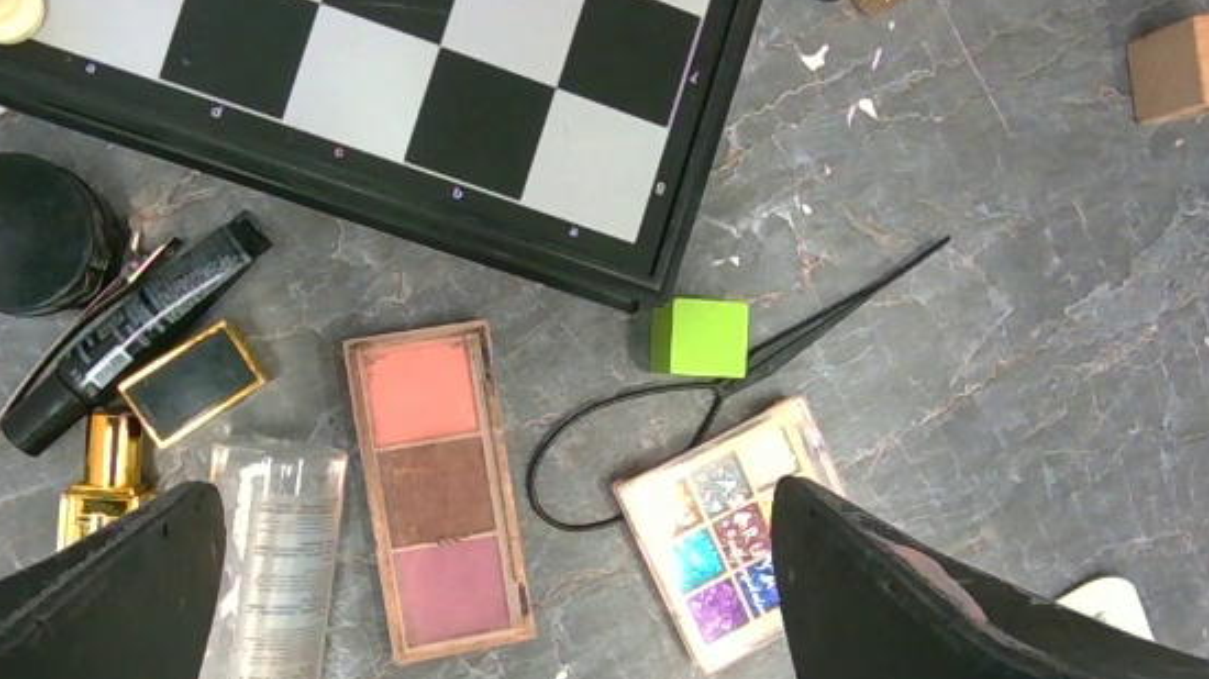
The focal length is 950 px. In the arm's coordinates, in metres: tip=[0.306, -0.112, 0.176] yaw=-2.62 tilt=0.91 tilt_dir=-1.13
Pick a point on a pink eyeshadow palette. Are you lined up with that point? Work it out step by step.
Pink eyeshadow palette: at (429, 416)
Spot straight below the gripper: (442, 449)
Gap right in the image ≈ -0.003 m
Gap up in the image ≈ 0.010 m
Image right, in the arm's axes = (cos(yaw), sin(yaw)) = (cos(-2.62), sin(-2.62)) = (-0.867, -0.498)
Image up, in the arm's axes = (-sin(yaw), cos(yaw)) = (0.498, -0.867)
Move = gap right × image right + gap up × image up = -0.003 × (-0.867, -0.498) + 0.010 × (0.498, -0.867) = (0.008, -0.007) m
Goal = tip + move = (0.306, -0.112) + (0.008, -0.007) = (0.314, -0.119) m
Distance to move = √(0.008² + (-0.007)²) = 0.011 m
Lined up (within 0.02 m)? 0.011 < 0.02, so yes
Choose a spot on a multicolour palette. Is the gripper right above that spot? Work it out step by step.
Multicolour palette: at (693, 504)
Spot straight below the gripper: (442, 449)
Gap right in the image ≈ 0.084 m
Gap up in the image ≈ -0.020 m
Image right, in the arm's axes = (cos(yaw), sin(yaw)) = (cos(-2.62), sin(-2.62)) = (-0.867, -0.498)
Image up, in the arm's axes = (-sin(yaw), cos(yaw)) = (0.498, -0.867)
Move = gap right × image right + gap up × image up = 0.084 × (-0.867, -0.498) + (-0.020) × (0.498, -0.867) = (-0.083, -0.024) m
Goal = tip + move = (0.306, -0.112) + (-0.083, -0.024) = (0.223, -0.136) m
Distance to move = √((-0.083)² + (-0.024)²) = 0.086 m
Lined up (within 0.02 m)? 0.086 ≥ 0.02, so no
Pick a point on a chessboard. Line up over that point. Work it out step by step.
Chessboard: at (423, 36)
Spot straight below the gripper: (442, 449)
Gap right in the image ≈ -0.007 m
Gap up in the image ≈ 0.120 m
Image right, in the arm's axes = (cos(yaw), sin(yaw)) = (cos(-2.62), sin(-2.62)) = (-0.867, -0.498)
Image up, in the arm's axes = (-sin(yaw), cos(yaw)) = (0.498, -0.867)
Move = gap right × image right + gap up × image up = -0.007 × (-0.867, -0.498) + 0.120 × (0.498, -0.867) = (0.066, -0.101) m
Goal = tip + move = (0.306, -0.112) + (0.066, -0.101) = (0.372, -0.213) m
Distance to move = √(0.066² + (-0.101)²) = 0.121 m
Already lined up (within 0.02 m)? 0.121 ≥ 0.02, so no
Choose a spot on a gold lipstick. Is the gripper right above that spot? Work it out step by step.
Gold lipstick: at (117, 482)
Spot straight below the gripper: (442, 449)
Gap right in the image ≈ -0.097 m
Gap up in the image ≈ -0.009 m
Image right, in the arm's axes = (cos(yaw), sin(yaw)) = (cos(-2.62), sin(-2.62)) = (-0.867, -0.498)
Image up, in the arm's axes = (-sin(yaw), cos(yaw)) = (0.498, -0.867)
Move = gap right × image right + gap up × image up = -0.097 × (-0.867, -0.498) + (-0.009) × (0.498, -0.867) = (0.080, 0.056) m
Goal = tip + move = (0.306, -0.112) + (0.080, 0.056) = (0.386, -0.056) m
Distance to move = √(0.080² + 0.056²) = 0.098 m
Lined up (within 0.02 m)? 0.098 ≥ 0.02, so no
